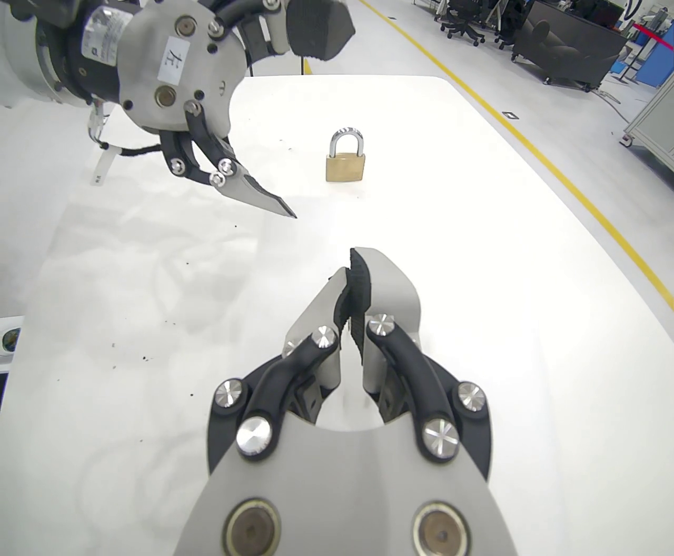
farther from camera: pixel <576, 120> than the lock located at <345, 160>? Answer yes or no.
Yes.
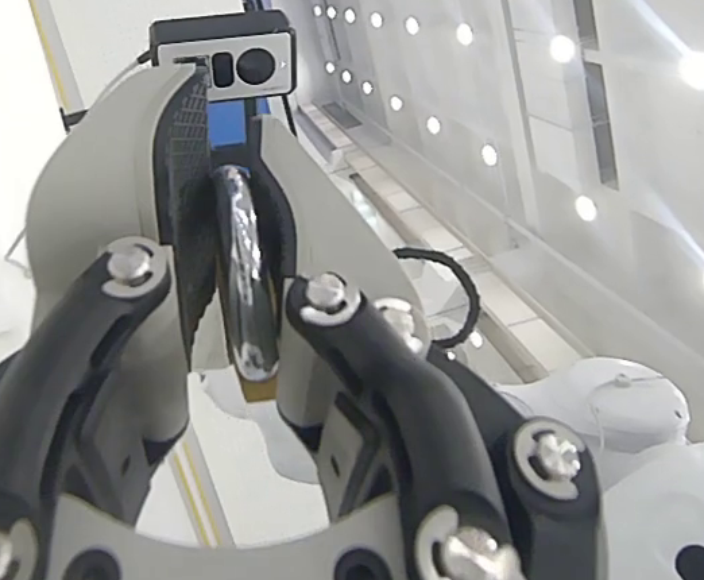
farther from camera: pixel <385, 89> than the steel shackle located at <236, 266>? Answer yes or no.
Yes.
